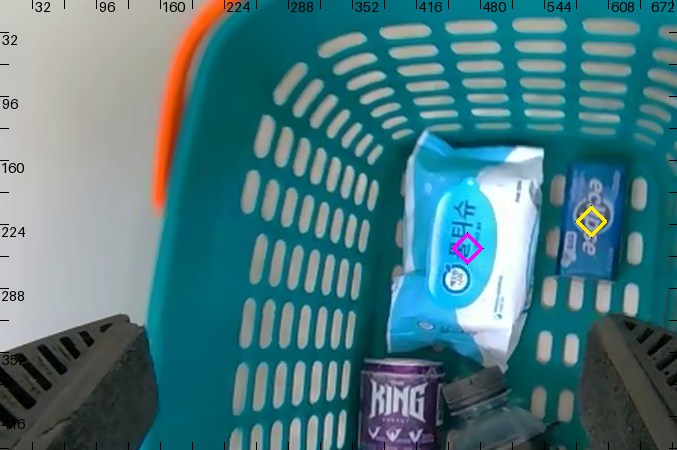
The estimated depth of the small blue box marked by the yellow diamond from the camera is 15 in.
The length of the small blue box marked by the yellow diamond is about 3 in.
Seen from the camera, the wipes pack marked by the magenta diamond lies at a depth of 15 in.
